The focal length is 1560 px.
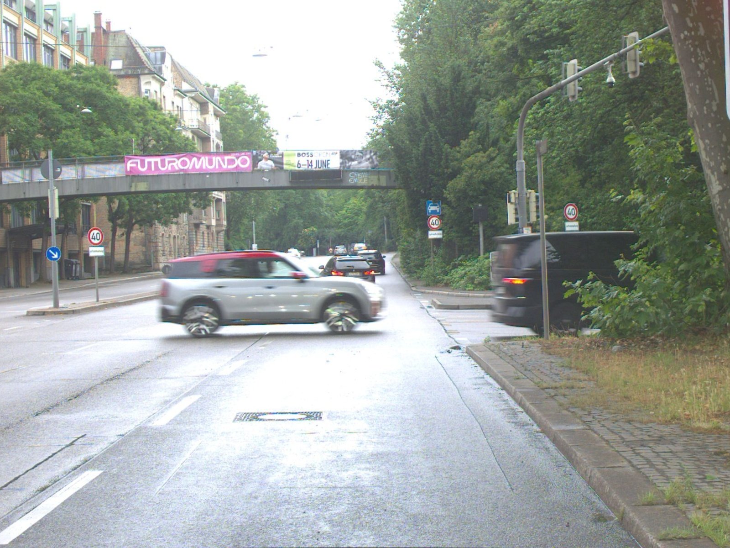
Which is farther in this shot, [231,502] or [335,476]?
[335,476]

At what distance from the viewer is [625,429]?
1226 centimetres

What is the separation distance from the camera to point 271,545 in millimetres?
8379

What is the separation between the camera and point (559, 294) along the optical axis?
23.9 metres

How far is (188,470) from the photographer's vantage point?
36.1 feet

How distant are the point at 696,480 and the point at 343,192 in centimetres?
6804

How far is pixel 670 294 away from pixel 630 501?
12385mm

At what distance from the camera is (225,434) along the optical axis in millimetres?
13293

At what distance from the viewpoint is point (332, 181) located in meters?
74.9

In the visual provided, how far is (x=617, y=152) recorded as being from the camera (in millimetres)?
64661

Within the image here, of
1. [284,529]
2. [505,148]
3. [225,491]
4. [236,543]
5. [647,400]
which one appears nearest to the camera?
[236,543]

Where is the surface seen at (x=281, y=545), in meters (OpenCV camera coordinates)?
(-0.45, 1.44, 8.34)

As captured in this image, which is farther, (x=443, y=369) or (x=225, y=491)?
(x=443, y=369)

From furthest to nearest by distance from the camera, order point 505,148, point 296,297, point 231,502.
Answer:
point 505,148, point 296,297, point 231,502

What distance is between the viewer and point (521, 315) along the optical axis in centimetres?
2661

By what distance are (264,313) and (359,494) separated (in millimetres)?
20259

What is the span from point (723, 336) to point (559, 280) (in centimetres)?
311

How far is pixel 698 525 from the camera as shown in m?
8.11

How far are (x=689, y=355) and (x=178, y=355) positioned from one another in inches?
325

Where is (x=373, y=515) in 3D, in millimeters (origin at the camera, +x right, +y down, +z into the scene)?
(51, 1400, 9142)

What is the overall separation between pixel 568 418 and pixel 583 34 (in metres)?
55.1

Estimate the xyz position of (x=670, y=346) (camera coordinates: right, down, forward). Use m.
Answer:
(4.21, 1.00, 21.54)

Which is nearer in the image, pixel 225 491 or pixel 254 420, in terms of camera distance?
pixel 225 491
